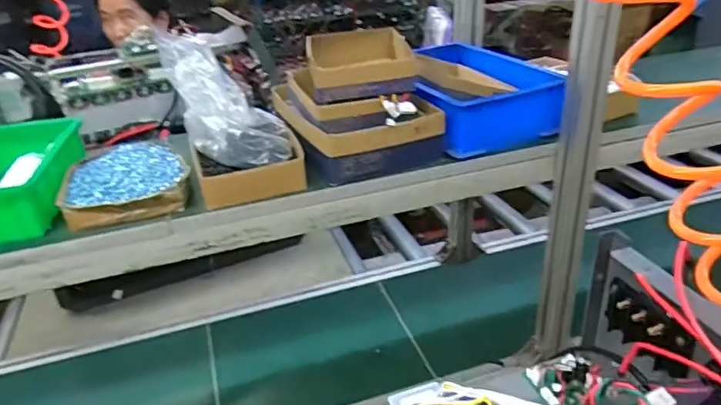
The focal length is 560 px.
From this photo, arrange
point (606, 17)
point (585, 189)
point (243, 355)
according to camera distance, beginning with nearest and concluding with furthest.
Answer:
point (606, 17) < point (585, 189) < point (243, 355)

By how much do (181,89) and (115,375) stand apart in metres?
0.606

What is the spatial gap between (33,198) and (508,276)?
0.969m

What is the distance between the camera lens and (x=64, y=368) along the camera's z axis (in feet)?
3.453

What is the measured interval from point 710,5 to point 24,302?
7.148ft

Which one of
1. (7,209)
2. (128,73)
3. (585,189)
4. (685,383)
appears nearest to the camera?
(685,383)

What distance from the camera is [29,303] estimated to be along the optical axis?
123.5 centimetres

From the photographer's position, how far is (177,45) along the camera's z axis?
74.6cm

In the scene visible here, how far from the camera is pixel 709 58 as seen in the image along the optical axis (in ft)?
4.973

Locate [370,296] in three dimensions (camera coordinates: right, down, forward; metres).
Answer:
(0.020, 0.197, 1.178)

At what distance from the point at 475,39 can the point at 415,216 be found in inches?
48.61

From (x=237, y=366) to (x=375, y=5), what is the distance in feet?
6.772

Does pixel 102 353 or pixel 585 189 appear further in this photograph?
pixel 102 353

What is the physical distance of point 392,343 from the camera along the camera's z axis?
105.6cm

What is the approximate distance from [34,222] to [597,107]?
729mm

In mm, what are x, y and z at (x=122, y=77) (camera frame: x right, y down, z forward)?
(-493, -260, 1160)

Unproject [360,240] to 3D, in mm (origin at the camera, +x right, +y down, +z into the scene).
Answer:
(1, 128, 1869)

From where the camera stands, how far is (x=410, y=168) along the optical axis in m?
0.769

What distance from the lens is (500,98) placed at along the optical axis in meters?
0.762

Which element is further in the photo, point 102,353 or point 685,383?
point 102,353

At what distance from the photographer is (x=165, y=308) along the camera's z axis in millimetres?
1274

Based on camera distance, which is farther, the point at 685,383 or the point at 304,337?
the point at 304,337

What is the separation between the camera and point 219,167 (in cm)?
76.1
